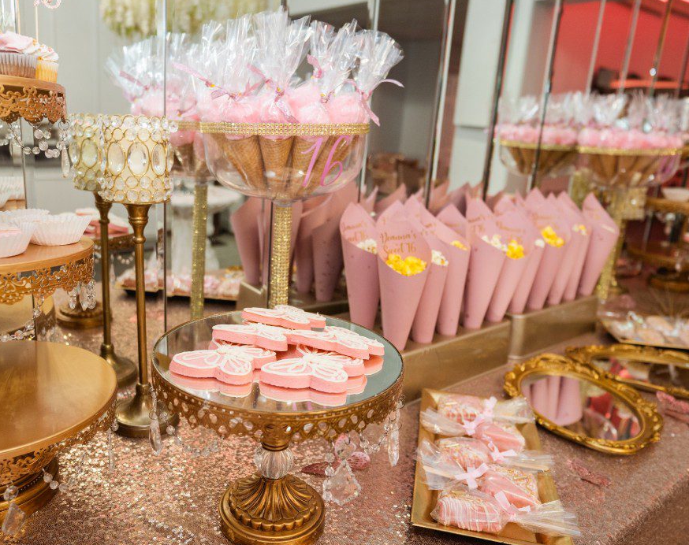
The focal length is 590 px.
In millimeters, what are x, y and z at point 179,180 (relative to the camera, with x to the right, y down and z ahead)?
(-321, -179, 1163)

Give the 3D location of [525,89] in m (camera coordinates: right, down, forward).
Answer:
(0.64, -0.65, 2.07)

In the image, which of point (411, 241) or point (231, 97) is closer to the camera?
point (231, 97)

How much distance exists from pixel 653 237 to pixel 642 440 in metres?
2.37

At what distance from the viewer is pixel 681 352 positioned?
1.47 metres

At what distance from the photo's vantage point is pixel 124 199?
80 cm

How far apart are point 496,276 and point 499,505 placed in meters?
0.58

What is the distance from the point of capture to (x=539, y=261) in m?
1.39

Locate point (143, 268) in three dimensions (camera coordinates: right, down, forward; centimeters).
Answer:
(-29, 0, 86)

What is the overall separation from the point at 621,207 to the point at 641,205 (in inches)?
9.0

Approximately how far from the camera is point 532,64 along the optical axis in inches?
81.3

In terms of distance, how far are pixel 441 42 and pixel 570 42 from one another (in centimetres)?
97

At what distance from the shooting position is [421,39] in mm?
1476

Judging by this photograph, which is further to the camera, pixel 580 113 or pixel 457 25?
pixel 580 113

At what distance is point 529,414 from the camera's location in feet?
3.47

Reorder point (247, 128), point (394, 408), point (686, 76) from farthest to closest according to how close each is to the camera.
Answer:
point (686, 76)
point (247, 128)
point (394, 408)

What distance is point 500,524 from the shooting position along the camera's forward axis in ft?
2.40

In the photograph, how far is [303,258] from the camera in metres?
1.28

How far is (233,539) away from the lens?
0.73 meters

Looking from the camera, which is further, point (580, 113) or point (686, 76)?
point (686, 76)

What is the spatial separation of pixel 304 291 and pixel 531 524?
2.37ft

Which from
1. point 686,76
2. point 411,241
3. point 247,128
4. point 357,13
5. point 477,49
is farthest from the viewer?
point 686,76

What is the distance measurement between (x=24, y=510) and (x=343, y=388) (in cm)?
45
